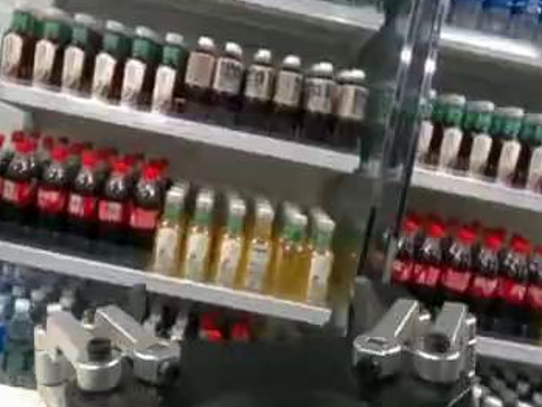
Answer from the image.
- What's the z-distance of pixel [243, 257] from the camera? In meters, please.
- Somewhere near 1.213 meters.
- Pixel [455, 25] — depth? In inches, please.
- It's 47.6 inches away.
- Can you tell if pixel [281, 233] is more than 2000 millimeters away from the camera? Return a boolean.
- false
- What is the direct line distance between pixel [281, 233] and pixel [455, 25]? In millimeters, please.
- approx 633 millimeters
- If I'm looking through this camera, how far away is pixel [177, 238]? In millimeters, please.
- I'd estimate 1186 millimeters.
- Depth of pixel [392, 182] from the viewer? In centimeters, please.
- About 110.8 centimeters.
